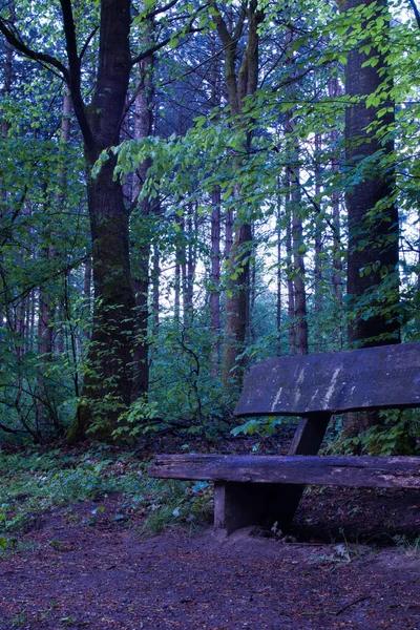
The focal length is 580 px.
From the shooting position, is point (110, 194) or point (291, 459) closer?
point (291, 459)

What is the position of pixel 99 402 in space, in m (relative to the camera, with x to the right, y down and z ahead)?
(-1.58, 1.25, 8.28)

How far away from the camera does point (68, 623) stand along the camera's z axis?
2732 mm

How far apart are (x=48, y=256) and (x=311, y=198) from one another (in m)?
5.76

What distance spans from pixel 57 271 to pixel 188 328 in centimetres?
384

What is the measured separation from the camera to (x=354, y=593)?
3.09 meters

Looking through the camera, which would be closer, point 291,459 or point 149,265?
point 291,459

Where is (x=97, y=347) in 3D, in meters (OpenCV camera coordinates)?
(-1.70, 0.48, 8.73)

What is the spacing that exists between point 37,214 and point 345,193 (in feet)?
17.5

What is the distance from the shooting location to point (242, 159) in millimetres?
6426

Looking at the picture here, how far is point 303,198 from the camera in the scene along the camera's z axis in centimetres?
652

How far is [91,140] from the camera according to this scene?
9562 mm

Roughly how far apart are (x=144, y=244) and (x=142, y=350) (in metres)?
2.09

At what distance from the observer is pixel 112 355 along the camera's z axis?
880 cm

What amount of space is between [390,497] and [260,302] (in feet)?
121

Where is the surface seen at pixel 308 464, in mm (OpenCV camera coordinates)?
(636, 970, 3768)

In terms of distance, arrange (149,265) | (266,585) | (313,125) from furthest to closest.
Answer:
(149,265) > (313,125) > (266,585)

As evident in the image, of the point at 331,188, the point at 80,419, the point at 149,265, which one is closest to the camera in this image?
the point at 331,188

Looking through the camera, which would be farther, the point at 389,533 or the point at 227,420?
the point at 227,420

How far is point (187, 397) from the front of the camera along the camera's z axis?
7.54m

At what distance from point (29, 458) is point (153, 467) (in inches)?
187

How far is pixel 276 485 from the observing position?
4.58 metres

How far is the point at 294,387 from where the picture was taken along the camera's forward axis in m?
4.72
